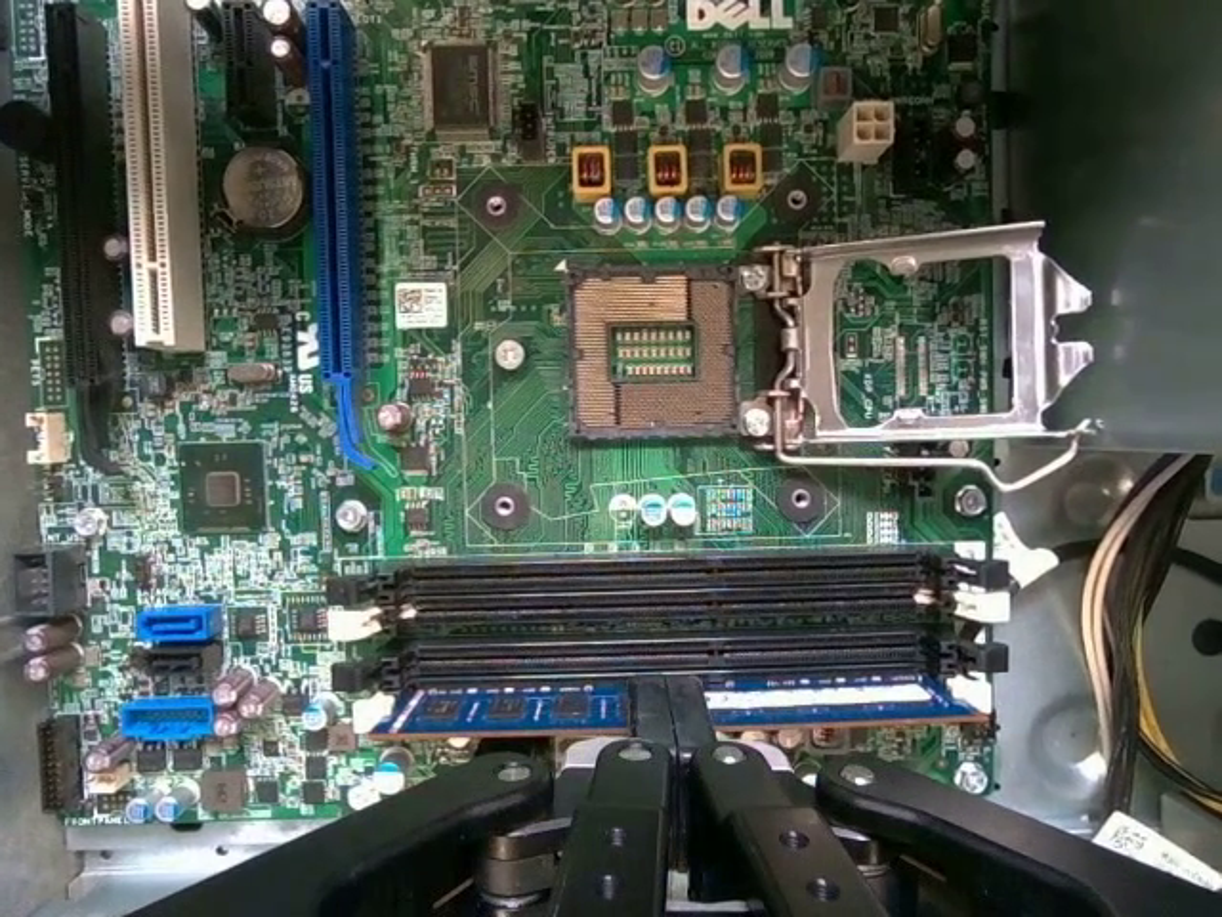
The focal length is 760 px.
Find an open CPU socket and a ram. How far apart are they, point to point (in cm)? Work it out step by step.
Open CPU socket: pixel (653, 348), depth ≈ 19.0 cm
Ram: pixel (596, 707), depth ≈ 17.7 cm
Gap in the image plane ≈ 8.7 cm
Depth gap = 19.0 - 17.7 = 1.3 cm
Total distance = √(gap in the image plane² + depth gap²) = √(8.7² + 1.3²) = 8.8 cm
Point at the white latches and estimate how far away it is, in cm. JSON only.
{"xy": [978, 604], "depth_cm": 17.7}
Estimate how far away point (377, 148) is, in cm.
18.8
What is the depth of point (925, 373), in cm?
19.1
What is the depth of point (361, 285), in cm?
18.9
